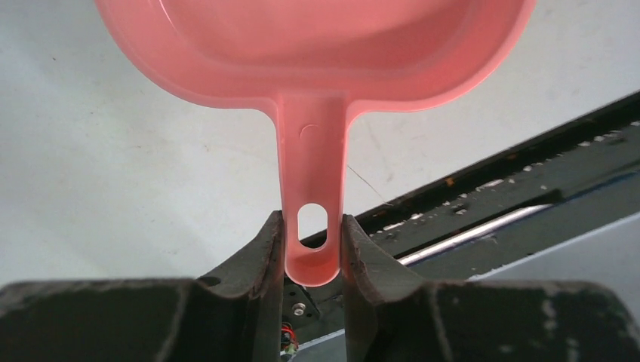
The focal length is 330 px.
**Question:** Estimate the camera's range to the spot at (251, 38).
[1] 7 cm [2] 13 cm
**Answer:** 2

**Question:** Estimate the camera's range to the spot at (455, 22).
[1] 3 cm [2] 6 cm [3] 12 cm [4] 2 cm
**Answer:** 3

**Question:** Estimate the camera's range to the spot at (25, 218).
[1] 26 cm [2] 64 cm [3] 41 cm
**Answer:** 1

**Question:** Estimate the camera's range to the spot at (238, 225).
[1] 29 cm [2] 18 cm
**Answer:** 1

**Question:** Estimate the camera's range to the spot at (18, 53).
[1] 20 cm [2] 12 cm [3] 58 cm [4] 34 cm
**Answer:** 1

